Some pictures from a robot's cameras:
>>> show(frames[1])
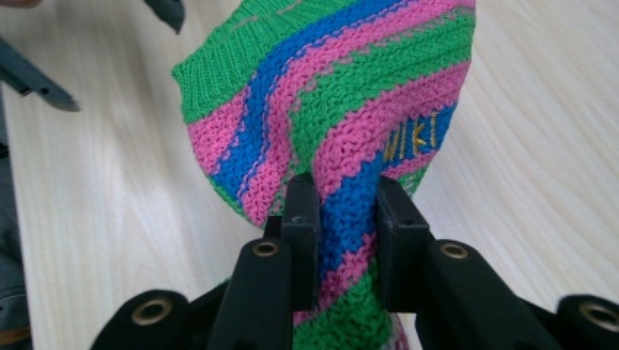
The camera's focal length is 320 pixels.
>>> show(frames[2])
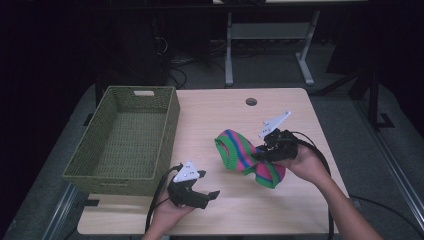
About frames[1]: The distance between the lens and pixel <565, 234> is 217 mm.
